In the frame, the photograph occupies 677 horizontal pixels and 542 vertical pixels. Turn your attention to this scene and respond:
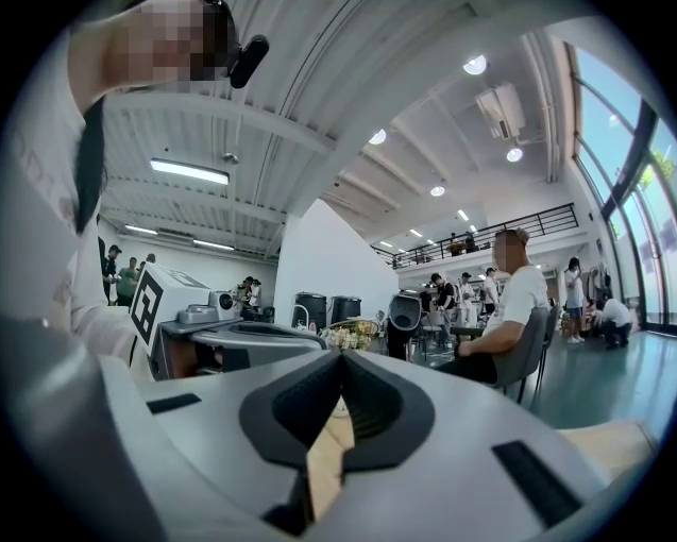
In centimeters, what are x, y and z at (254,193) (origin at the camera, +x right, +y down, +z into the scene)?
(-145.2, -133.0, 244.4)

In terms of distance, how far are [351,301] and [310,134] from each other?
2.775 metres

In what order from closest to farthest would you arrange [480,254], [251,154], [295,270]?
[251,154] → [295,270] → [480,254]

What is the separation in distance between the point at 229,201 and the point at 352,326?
303.0cm

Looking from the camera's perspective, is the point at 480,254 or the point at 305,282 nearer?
the point at 305,282

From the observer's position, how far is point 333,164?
1608 mm

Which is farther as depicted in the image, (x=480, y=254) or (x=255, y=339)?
(x=480, y=254)

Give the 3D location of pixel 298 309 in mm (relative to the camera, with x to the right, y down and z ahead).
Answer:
(-702, 674, 2705)

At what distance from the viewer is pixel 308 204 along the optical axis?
93.42 inches

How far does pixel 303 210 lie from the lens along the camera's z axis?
2545 millimetres

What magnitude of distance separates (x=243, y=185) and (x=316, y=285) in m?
2.182

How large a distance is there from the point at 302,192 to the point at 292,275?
139.3 cm

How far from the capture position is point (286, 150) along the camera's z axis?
5.480 ft

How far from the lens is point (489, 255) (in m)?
3.431

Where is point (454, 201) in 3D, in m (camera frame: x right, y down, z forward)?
(3.732, -2.257, 4.269)

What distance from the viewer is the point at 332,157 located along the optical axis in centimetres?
152.4

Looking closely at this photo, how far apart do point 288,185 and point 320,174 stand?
2.614 feet

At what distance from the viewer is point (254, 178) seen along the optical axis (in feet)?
6.855

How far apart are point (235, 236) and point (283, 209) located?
196.6 cm

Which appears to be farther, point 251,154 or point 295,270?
point 295,270

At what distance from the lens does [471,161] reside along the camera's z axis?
340.1cm

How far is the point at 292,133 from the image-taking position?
1288 millimetres

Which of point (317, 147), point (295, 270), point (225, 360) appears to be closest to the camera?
point (225, 360)
